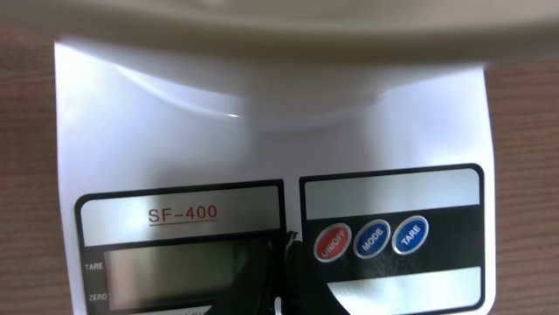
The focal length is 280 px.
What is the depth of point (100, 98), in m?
0.10
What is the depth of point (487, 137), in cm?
10.4
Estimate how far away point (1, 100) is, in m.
0.12
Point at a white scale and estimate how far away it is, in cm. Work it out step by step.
Pixel: (138, 144)
Opposite edges: (58, 179), (493, 179)
Apparent size = 493 - 58 = 435 px
Actual size: about 15.3 cm
Distance from the camera = focal length * actual size / apparent size = 280 * 15.3 / 435 = 9.8 cm
